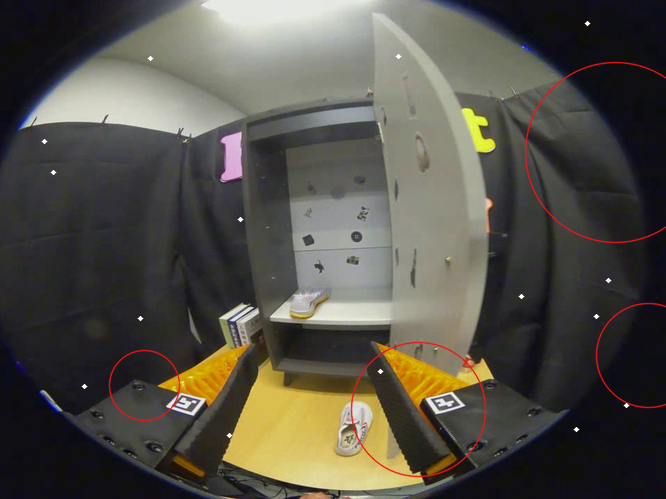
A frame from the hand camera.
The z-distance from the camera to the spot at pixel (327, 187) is 78.5 cm.
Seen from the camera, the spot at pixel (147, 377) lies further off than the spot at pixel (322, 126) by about 15.1 cm.
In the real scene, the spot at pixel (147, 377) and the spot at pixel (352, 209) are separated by 131.0 cm, point to point.
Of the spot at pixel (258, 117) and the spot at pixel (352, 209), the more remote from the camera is the spot at pixel (352, 209).
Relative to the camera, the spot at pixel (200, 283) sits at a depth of 100.8 cm.
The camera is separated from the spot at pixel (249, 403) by 52.3 cm.
